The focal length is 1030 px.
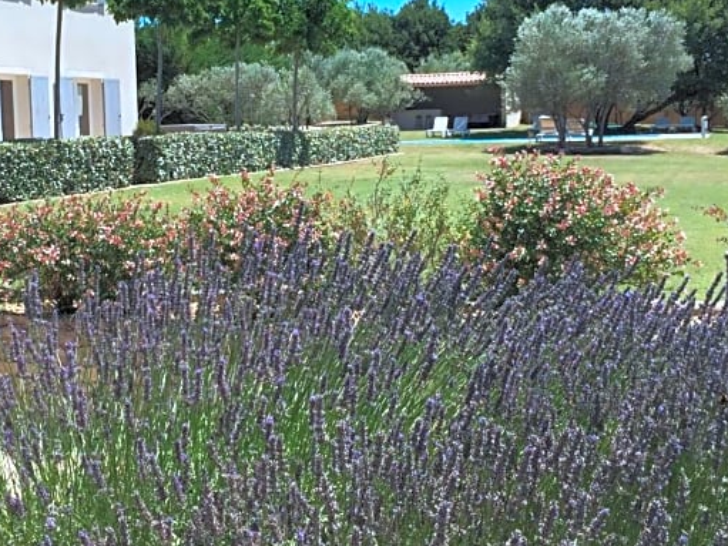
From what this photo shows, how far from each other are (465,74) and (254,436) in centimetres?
5040

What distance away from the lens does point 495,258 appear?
20.1ft

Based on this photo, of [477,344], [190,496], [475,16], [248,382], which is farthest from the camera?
[475,16]

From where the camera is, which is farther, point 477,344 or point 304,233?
point 304,233

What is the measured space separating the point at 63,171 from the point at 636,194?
12395 mm

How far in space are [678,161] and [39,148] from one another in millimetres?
16681

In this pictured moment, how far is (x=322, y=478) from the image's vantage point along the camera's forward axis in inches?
77.4

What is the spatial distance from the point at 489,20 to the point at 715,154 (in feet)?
55.9

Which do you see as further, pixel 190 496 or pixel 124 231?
pixel 124 231

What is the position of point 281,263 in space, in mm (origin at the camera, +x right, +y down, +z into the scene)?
(-359, -43, 4431)

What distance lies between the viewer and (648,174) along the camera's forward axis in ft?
74.6

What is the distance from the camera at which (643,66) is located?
106ft

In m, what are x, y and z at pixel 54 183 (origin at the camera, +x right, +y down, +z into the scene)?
(-5.14, -1.48, 16.63)

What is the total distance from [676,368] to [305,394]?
99cm

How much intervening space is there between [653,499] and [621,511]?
0.38 feet

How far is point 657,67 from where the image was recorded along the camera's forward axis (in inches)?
1288

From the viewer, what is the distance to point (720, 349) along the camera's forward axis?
9.74ft

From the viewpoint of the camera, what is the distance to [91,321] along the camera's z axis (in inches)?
135

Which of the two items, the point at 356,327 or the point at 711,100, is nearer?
the point at 356,327

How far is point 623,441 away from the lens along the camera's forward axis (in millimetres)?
2274

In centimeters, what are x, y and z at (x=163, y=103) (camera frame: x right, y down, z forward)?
(-792, -669, 3968)

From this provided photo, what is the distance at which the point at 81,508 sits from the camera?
2.43m

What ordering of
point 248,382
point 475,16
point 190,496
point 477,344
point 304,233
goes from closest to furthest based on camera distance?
point 190,496 < point 248,382 < point 477,344 < point 304,233 < point 475,16
